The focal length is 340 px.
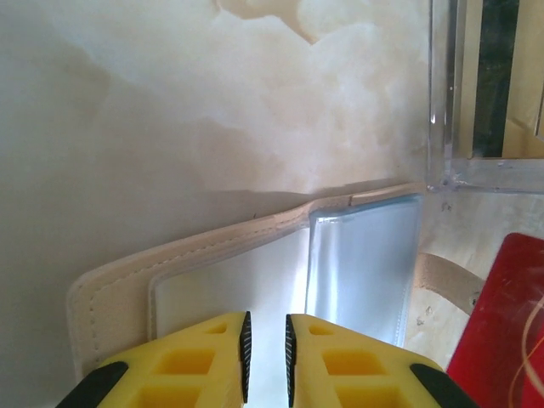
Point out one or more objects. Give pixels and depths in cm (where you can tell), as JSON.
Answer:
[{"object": "red card", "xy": [501, 323], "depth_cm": 10.7}, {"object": "clear rack", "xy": [442, 103]}]

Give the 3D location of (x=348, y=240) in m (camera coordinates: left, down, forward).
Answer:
(-0.034, 0.014, 0.137)

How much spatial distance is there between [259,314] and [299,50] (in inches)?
3.54

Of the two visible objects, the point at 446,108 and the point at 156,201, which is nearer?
the point at 156,201

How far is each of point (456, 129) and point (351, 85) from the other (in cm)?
8.7

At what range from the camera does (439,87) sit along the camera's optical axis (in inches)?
6.31

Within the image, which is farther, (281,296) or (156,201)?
(281,296)

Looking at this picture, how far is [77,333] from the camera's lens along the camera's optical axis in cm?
8.1

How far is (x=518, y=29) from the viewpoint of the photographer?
0.141 meters

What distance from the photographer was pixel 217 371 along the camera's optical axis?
0.060 m

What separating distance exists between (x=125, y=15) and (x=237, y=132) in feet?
0.128

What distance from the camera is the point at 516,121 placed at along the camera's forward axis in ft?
0.509

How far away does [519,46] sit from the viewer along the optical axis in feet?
0.471

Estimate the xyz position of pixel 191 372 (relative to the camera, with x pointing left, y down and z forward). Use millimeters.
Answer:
(16, 35, 71)

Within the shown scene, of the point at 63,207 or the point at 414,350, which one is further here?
the point at 414,350

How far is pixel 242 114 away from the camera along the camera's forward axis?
97 millimetres

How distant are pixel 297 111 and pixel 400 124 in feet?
0.204

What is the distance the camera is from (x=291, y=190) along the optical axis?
0.116m
